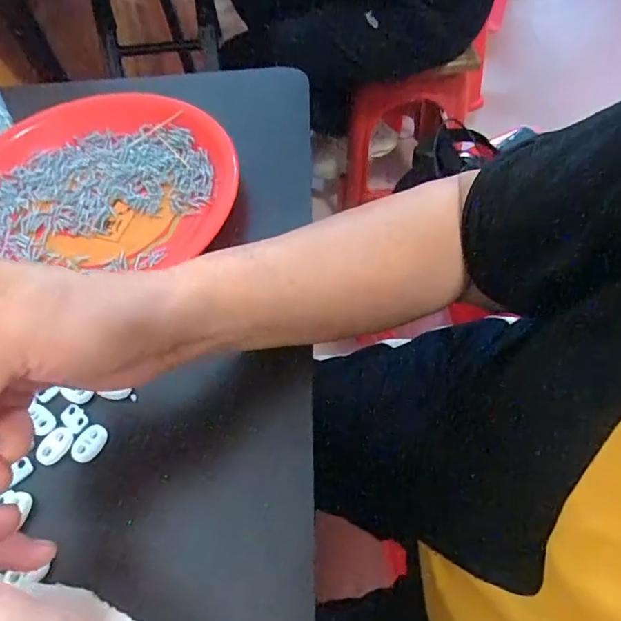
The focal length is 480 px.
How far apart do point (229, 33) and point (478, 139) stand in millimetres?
457

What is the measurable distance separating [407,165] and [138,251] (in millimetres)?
1153

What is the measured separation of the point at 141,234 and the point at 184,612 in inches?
10.10

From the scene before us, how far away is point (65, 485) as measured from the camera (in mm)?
275

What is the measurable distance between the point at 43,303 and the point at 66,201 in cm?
23.6

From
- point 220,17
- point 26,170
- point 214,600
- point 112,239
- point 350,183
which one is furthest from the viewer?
point 350,183

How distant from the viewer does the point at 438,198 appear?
323 mm

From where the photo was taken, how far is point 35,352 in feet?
0.64

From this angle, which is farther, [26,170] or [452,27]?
[452,27]

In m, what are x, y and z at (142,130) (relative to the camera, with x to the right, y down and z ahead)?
(-0.150, -0.160, 0.428)

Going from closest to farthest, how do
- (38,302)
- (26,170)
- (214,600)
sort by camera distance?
1. (38,302)
2. (214,600)
3. (26,170)

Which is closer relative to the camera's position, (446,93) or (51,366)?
(51,366)

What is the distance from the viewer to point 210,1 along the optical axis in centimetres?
75.7

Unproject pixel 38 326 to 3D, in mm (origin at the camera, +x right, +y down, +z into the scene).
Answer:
(-108, 6, 191)

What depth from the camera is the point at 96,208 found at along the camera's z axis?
38.3 centimetres

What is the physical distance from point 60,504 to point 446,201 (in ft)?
0.98

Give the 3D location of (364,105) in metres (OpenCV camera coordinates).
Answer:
(0.134, -0.510, 1.190)

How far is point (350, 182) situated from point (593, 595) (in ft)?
4.08

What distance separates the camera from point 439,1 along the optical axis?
974mm

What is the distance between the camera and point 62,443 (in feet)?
0.94

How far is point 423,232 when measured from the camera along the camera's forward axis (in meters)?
0.31

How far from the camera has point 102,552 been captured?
0.26 m

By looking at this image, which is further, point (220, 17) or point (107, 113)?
point (220, 17)
